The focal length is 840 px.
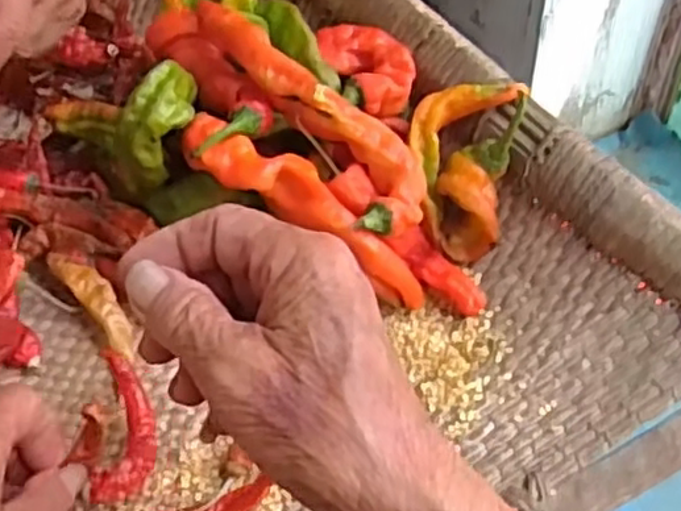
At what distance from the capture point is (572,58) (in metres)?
0.916

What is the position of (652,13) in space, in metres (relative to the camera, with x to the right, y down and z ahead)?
(0.358, -0.278, 0.930)

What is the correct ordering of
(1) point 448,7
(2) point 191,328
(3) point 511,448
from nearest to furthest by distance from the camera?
(2) point 191,328
(3) point 511,448
(1) point 448,7

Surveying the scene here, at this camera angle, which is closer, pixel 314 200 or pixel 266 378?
pixel 266 378

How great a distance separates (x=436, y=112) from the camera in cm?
46.3

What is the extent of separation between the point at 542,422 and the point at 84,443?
8.24 inches

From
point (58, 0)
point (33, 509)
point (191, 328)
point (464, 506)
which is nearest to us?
point (464, 506)

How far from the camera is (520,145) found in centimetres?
45.9

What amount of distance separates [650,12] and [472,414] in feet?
2.257

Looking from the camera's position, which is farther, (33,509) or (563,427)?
(563,427)

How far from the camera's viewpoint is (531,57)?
0.886m

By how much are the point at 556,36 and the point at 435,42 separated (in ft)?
1.384

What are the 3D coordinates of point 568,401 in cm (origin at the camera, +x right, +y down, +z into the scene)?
(11.3, 7.2, 40.8)

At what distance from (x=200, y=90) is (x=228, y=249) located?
0.215 meters

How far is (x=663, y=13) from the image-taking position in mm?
931

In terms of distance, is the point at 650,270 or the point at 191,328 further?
the point at 650,270

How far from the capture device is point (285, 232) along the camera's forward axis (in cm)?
26.6

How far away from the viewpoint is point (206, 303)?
0.862ft

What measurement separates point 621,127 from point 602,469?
0.780 m

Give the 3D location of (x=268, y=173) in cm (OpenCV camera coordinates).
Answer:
(-3.7, -4.3, 43.8)

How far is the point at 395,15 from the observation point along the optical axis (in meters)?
0.506

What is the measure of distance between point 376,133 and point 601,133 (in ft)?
2.297

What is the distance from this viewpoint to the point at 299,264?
0.257 m
